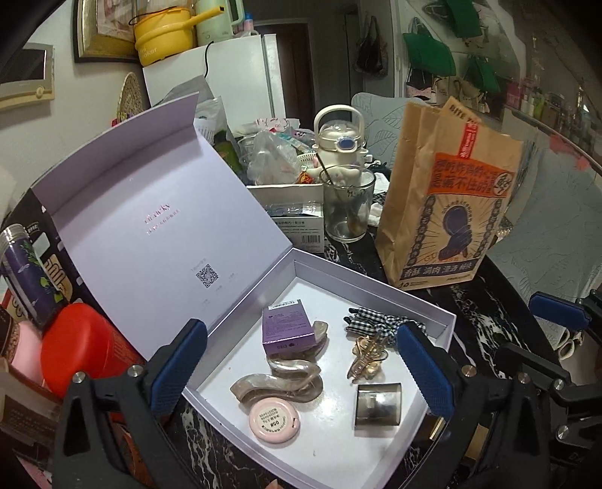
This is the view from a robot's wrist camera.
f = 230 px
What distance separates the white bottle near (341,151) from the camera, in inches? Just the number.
14.5

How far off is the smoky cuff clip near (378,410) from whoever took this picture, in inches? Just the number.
6.7

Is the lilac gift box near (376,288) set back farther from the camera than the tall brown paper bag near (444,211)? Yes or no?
Yes

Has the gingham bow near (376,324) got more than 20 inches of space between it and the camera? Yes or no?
No

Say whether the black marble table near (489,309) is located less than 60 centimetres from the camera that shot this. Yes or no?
Yes

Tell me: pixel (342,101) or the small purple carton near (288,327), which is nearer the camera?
small purple carton near (288,327)

